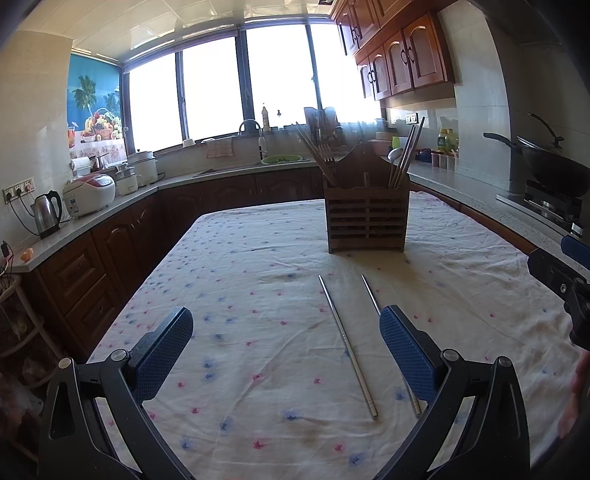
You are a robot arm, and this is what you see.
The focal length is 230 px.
Depth to the surface at (435, 261), please. Answer in m. 0.32
Find which of the wooden utensil holder seen at (365, 214) and the surface at (179, 118) lies farther from the camera. surface at (179, 118)
What's the z-distance of the surface at (177, 144) from the camera? Answer in m. 1.94
Depth estimate for the surface at (246, 206), please. Answer in m. 1.49
Not the pixel distance, the real one: how far is the wooden utensil holder seen at (365, 214) from the surface at (131, 281)? Answer in m. 1.25
